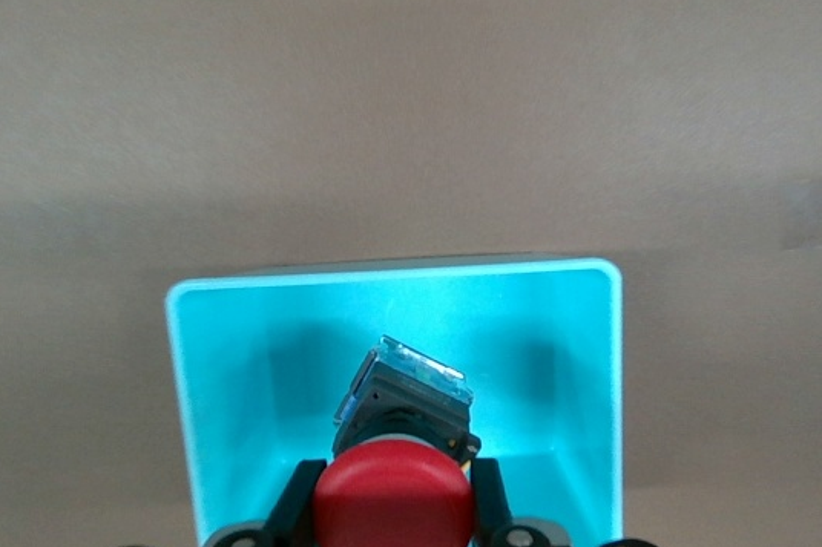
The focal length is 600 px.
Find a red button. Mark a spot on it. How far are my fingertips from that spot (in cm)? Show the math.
Where the fingertips would meet: pixel (398, 493), depth ≈ 16.4 cm
Red button: pixel (391, 503), depth ≈ 13.0 cm
Ahead = object depth − fingertip depth = 13.0 − 16.4 = -3.4 cm
Right of the fingertips ≈ 0.1 cm
Down from the fingertips ≈ -1.1 cm
Total distance = √(ahead² + right² + down²) = √((-3.4)² + 0.1² + (-1.1)²) = 3.6 cm
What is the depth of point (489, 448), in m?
0.26
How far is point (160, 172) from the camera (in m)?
0.24
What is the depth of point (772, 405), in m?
0.26
